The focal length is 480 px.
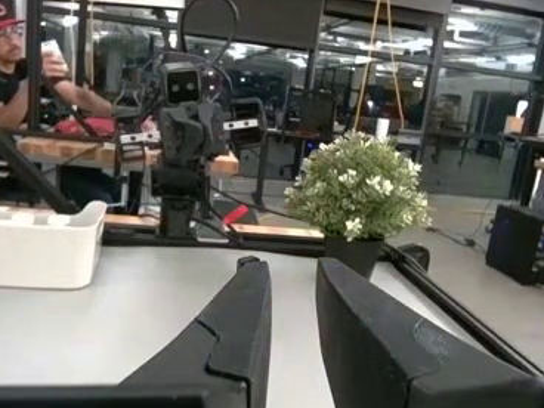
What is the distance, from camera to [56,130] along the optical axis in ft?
6.223

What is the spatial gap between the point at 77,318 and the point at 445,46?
4804 mm

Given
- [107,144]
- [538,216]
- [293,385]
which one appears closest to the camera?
[293,385]

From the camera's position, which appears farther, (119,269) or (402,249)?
(402,249)

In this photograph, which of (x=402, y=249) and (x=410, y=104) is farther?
(x=410, y=104)

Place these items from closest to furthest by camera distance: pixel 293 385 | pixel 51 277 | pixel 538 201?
1. pixel 293 385
2. pixel 51 277
3. pixel 538 201

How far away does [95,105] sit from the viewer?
191.0cm

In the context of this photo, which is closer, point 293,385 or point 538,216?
point 293,385

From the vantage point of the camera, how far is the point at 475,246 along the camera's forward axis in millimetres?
3869

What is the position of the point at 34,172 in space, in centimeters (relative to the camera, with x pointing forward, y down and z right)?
(69.9, -4.7, -35.1)

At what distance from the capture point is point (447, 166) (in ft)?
16.047

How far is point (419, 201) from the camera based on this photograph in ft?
2.093

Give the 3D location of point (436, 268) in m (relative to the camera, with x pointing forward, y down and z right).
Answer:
(3.287, 0.433, 1.109)

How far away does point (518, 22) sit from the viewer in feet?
15.419

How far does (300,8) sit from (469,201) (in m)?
2.482

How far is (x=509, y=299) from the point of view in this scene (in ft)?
9.498

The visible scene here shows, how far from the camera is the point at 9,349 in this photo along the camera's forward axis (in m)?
0.435

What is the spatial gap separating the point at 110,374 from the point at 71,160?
1.391m

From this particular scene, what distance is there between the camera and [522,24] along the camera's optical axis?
471.0cm

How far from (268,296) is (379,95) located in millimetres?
4747

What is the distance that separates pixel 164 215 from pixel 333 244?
266mm

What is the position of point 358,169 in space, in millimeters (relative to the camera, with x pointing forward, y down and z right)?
(620, -44, 110)

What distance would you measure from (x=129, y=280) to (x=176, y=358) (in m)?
0.585
